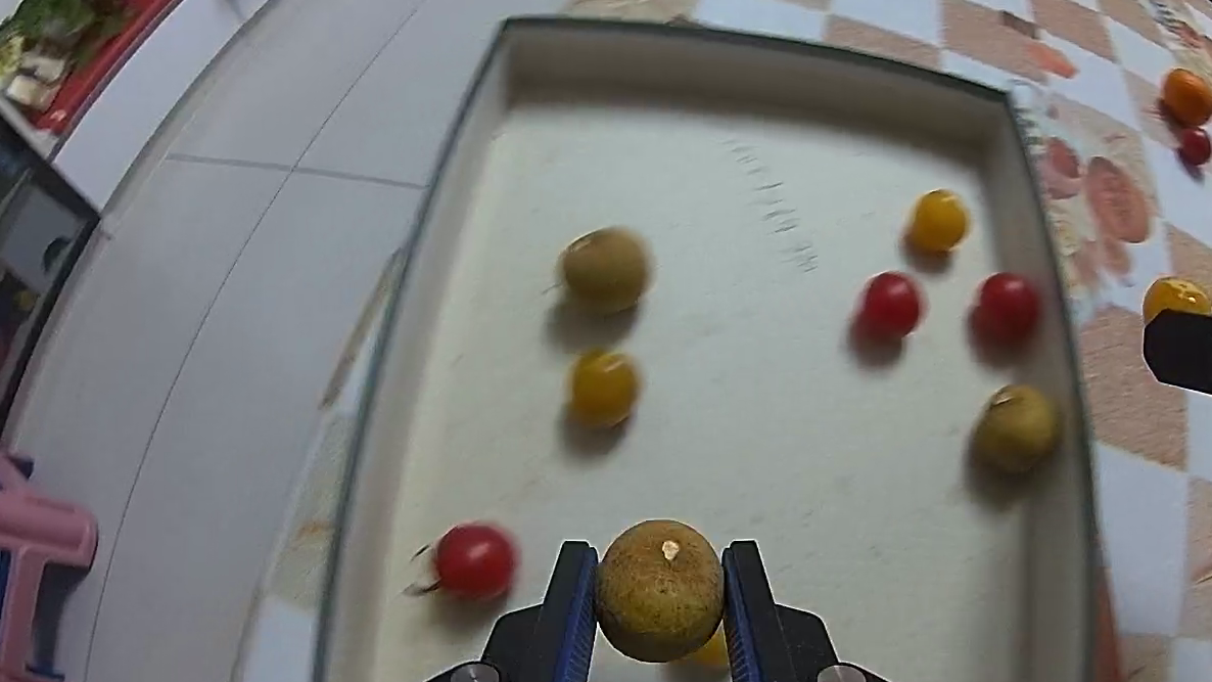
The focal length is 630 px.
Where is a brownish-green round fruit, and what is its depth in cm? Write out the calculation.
Position in the image: (605, 269)
Edges: (570, 290), (646, 251)
Apparent size = sqrt((646 - 570)**2 + (290 - 251)**2) = 85 px
Actual size ~ 2.6 cm
Depth = focal length * actual size / apparent size = 630 * 2.6 / 85 = 19.3 cm
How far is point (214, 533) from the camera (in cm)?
73.1
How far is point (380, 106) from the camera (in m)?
1.00
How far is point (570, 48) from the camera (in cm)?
22.1
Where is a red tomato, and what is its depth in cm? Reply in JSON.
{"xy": [475, 559], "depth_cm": 15.6}
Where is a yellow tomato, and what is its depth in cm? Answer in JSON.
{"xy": [1167, 292], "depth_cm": 12.4}
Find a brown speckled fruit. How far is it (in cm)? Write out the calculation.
Position in the image: (662, 574)
Edges: (659, 520), (659, 662)
Apparent size = 662 - 520 = 142 px
Actual size ~ 2.6 cm
Depth = focal length * actual size / apparent size = 630 * 2.6 / 142 = 11.5 cm
